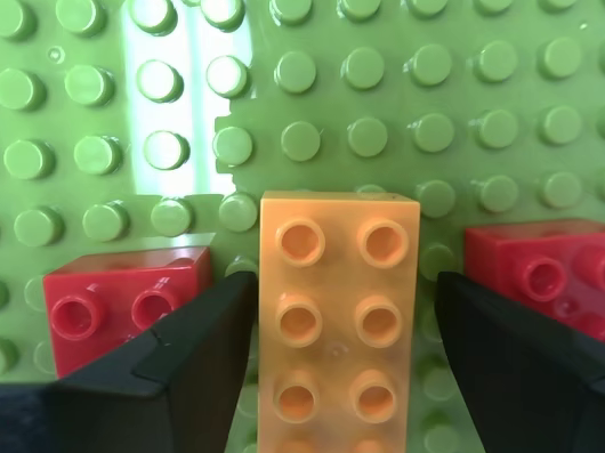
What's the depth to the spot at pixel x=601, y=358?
~6.4cm
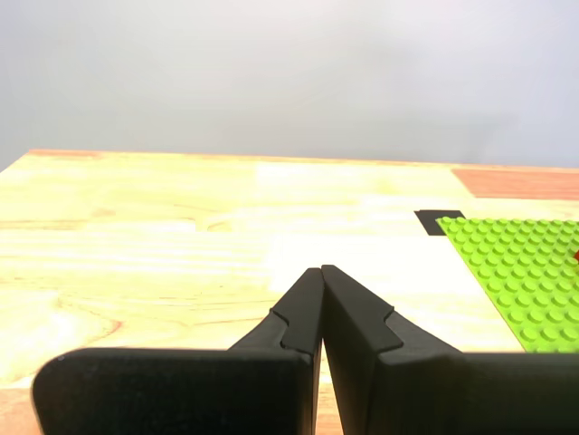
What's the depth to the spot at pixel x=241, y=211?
~37.2cm
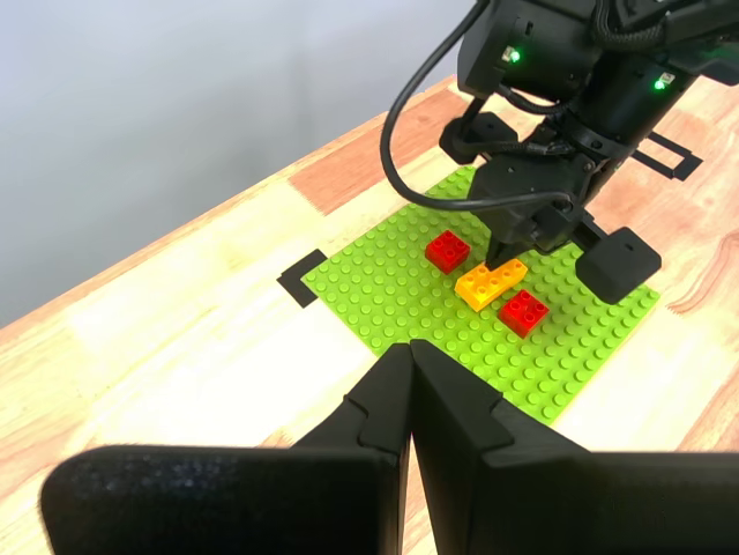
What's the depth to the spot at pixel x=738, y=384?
~40.0cm
